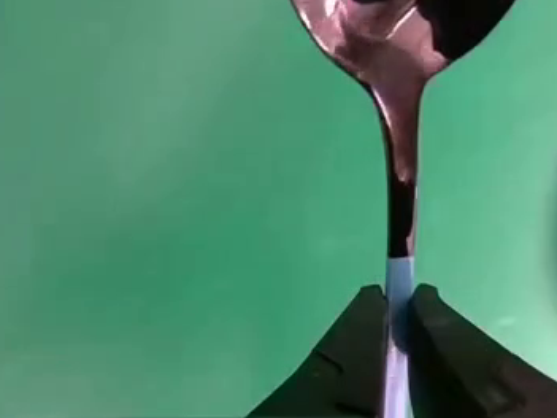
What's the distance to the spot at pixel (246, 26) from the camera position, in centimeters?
~19.5 centimeters
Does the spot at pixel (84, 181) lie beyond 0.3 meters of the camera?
no
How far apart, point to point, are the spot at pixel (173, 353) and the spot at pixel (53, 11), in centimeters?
~11.8 centimeters
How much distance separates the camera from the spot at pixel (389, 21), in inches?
~3.8 inches
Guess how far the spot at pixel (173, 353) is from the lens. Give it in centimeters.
~18.3 centimeters
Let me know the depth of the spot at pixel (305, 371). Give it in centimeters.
~6.9 centimeters
